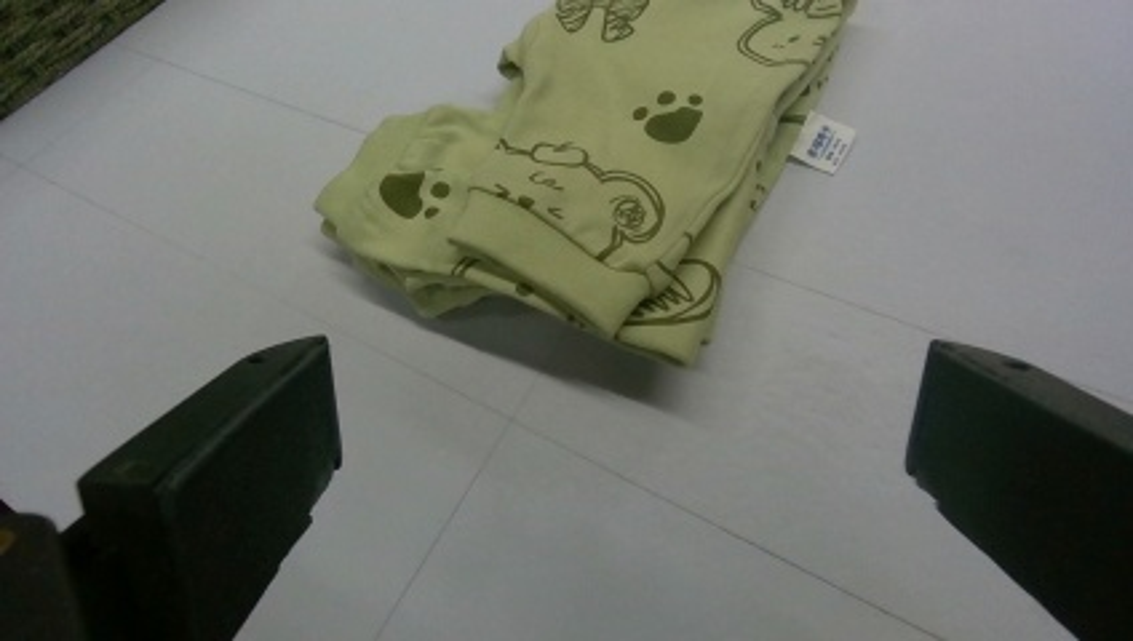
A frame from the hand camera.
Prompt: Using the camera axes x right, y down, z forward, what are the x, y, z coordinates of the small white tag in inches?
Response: [4.2, -2.9, 9.5]

